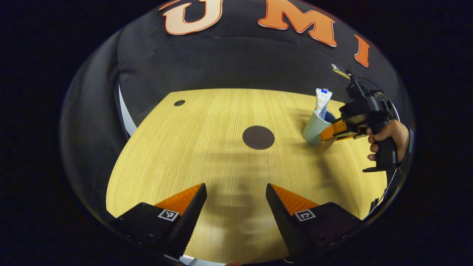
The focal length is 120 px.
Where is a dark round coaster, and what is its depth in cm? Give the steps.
Location: (258, 136)
Opposite edges: (242, 137), (274, 137)
Apparent size = 274 − 242 = 32 px
Actual size ≈ 8.9 cm
Distance = focal length × actual size / apparent size = 120 × 8.9 / 32 = 33.4 cm
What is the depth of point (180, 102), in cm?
47.3
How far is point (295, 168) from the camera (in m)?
0.24
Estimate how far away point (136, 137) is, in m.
0.32
